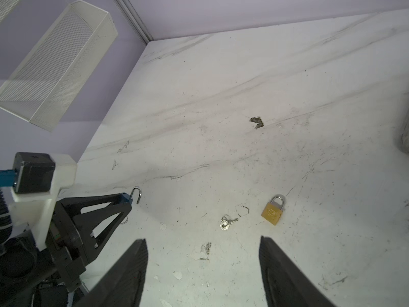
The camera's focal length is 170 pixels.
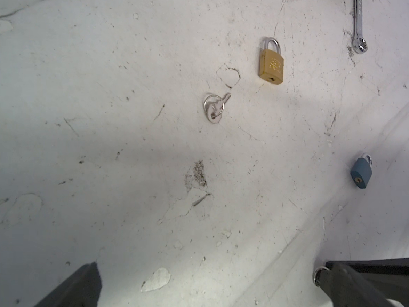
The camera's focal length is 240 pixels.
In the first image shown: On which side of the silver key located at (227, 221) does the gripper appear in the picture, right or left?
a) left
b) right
a
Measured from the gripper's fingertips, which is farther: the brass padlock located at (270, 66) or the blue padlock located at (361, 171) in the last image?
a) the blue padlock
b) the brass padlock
a
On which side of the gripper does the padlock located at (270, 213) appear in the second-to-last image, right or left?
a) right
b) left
a
